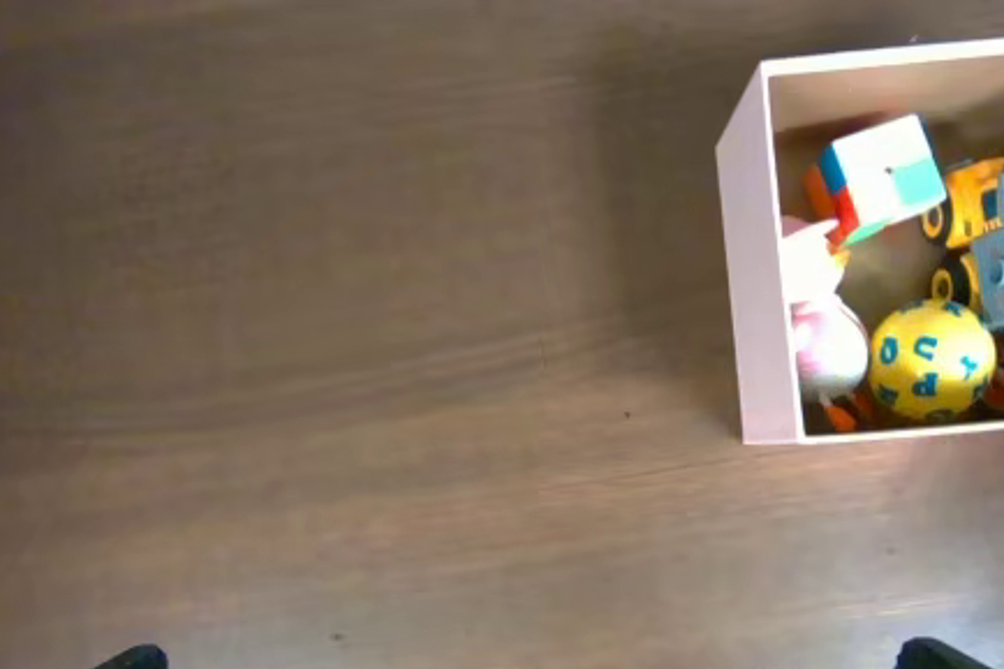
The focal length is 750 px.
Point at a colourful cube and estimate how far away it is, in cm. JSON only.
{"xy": [875, 186], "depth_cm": 40.8}
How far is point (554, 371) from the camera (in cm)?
46.1
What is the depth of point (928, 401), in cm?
39.9
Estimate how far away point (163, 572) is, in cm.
46.0
